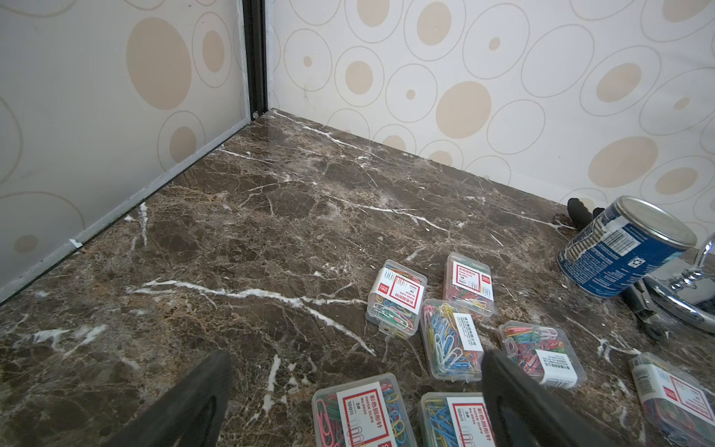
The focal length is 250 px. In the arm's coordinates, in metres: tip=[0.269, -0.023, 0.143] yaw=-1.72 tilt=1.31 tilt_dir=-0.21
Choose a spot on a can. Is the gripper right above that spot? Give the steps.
Can: at (634, 236)
Spot straight below the gripper: (315, 433)
Offset right in the picture ≈ 0.363 m
Offset up in the picture ≈ 0.181 m
Picture right, in the arm's axes = (cos(yaw), sin(yaw)) = (cos(-1.72), sin(-1.72)) = (-0.149, -0.989)
Picture up, in the arm's axes = (-sin(yaw), cos(yaw)) = (0.989, -0.149)
Move = offset right × picture right + offset up × picture up = 0.363 × (-0.149, -0.989) + 0.181 × (0.989, -0.149) = (0.125, -0.386) m
New position = tip + move = (0.269, -0.023) + (0.125, -0.386) = (0.394, -0.409) m
Distance to move = √(0.125² + (-0.386)²) = 0.406 m
Lined up (within 0.02 m)? 0.406 ≥ 0.02, so no
